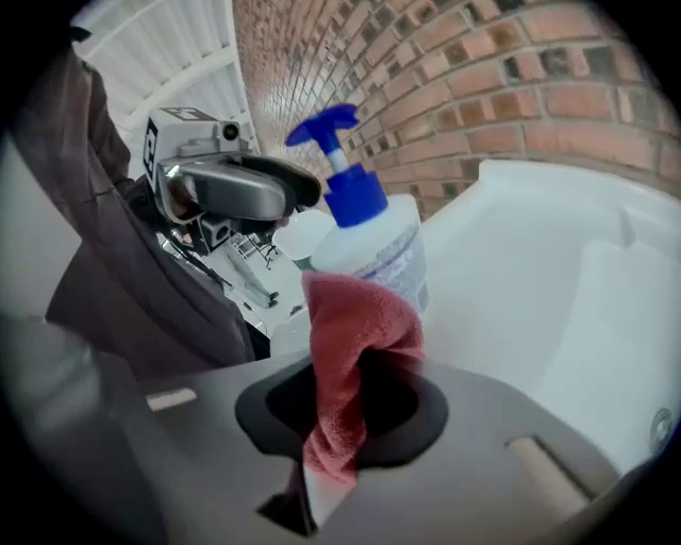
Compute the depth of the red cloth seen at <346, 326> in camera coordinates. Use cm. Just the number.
8.4
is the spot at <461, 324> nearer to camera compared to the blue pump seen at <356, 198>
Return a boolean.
false
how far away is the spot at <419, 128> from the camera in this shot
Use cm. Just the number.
31.6
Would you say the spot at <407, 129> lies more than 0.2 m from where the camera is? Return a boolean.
true
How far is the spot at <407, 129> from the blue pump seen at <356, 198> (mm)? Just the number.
488
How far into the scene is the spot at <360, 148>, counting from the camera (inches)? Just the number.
22.7
